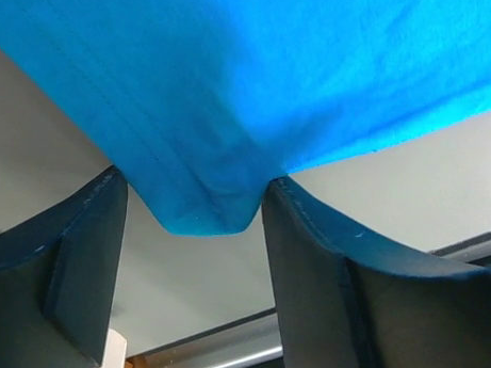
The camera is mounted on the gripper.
Along the gripper's pointing direction, the blue cloth @ (240,26) lies ahead of the fingertips by 0.4 inches.
To reach the blue cloth @ (240,26), the hand has to go right.
